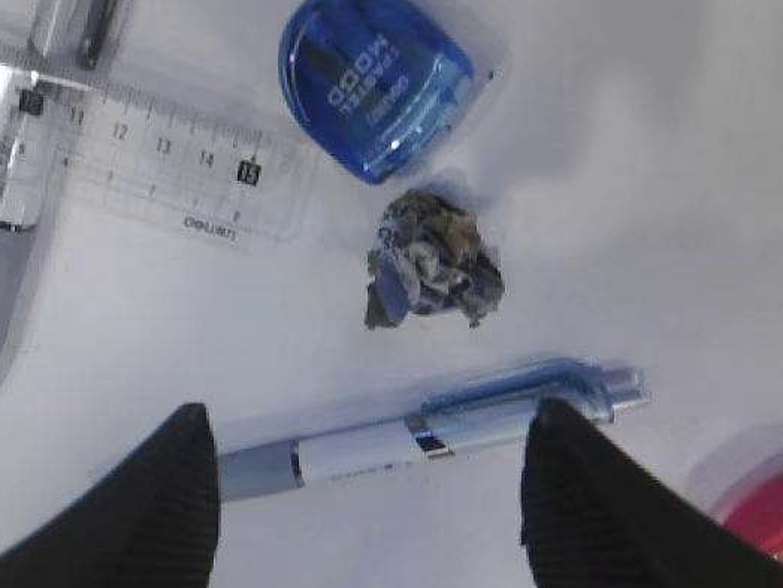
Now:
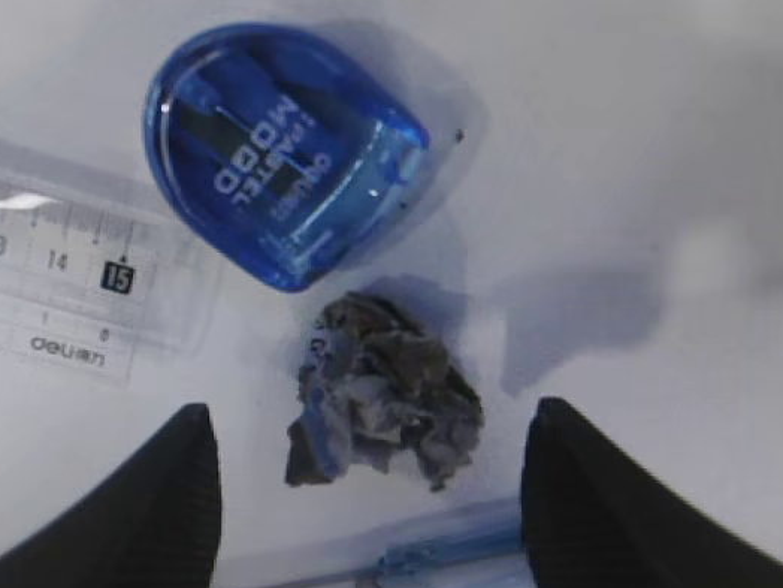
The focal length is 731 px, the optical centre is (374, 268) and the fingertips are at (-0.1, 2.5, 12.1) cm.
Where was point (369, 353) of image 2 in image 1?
[426, 230]
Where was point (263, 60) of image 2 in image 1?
[362, 11]
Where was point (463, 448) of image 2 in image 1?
[492, 300]
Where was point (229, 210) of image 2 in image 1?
[334, 119]
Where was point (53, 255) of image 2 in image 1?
[203, 154]
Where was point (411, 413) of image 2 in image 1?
[456, 273]
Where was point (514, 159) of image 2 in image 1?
[531, 92]
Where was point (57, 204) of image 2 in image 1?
[208, 116]
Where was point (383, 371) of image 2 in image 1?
[436, 244]
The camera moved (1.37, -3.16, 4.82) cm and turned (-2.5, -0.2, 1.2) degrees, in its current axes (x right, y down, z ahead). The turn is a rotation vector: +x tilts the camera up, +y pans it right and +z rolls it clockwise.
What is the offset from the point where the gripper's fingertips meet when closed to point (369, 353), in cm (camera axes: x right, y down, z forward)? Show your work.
Same point in image 1: (426, 230)
Lens distortion: small
Corrected for the turn = (426, 230) rotated by (2.5, 0.2, -1.2) degrees = (428, 197)
Shift in y = 197 - 353 = -156 px
Pixels from centre = 197 - 268 = -71 px
Depth = (focal length * move down - pixels from centre * move ahead) / shift = (731 * (-3.16) - (-71) * 4.82) / (-156) = (-2309.96 - (-342.22)) / (-156) = -1967.74 / (-156) = 12.6 cm
Right of the camera = (x - centre x) * depth / focal length = (369 - 374) * 12.6 / 731 = -0.1 cm
Down from the camera = (y - centre y) * depth / focal length = (353 - 268) * 12.6 / 731 = 1.5 cm
Offset = (right, down, depth) - fingertips = (-0.1, 1.5, 12.6) - (-0.1, 2.5, 12.1) = (0.0, -1.0, 0.5) cm
Would closing now pinch that exact spot? maybe
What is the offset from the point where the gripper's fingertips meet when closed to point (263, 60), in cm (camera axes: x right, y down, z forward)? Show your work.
Same point in image 1: (362, 11)
Lens distortion: small
Corrected for the turn = (362, 11) rotated by (2.5, 0.2, -1.2) degrees = (359, -25)
Shift in x = 359 - 263 = 96 px
Pixels from centre = 359 - 374 = -15 px
Depth = (focal length * move right - pixels from centre * move ahead) / shift = (731 * 1.37 - (-15) * 4.82) / 96 = (1001.47 - (-72.3)) / 96 = 1073.77 / 96 = 11.2 cm
Right of the camera = (x - centre x) * depth / focal length = (263 - 374) * 11.2 / 731 = -1.7 cm
Down from the camera = (y - centre y) * depth / focal length = (60 - 268) * 11.2 / 731 = -3.2 cm
Offset = (right, down, depth) - fingertips = (-1.7, -3.2, 11.2) - (-0.1, 2.5, 12.1) = (-1.6, -5.7, -0.9) cm
Would closing now pinch that exact spot? no
